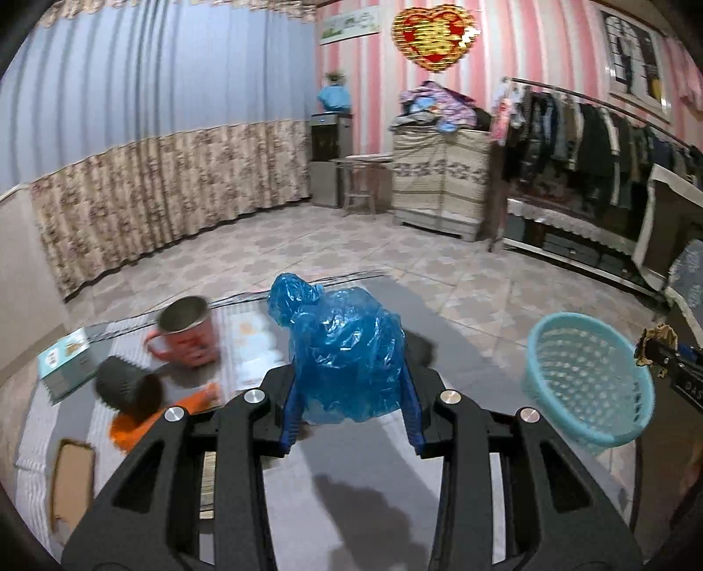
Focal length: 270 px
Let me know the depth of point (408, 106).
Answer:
about 1.86 m
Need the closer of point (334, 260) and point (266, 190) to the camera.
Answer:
point (334, 260)
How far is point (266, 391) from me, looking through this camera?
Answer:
about 0.08 m
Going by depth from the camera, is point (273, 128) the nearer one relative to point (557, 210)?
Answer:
nope
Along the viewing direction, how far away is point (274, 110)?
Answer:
about 2.30 m
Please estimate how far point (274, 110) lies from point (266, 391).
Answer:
about 2.92 m
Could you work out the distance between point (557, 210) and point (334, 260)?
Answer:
about 1.71 m
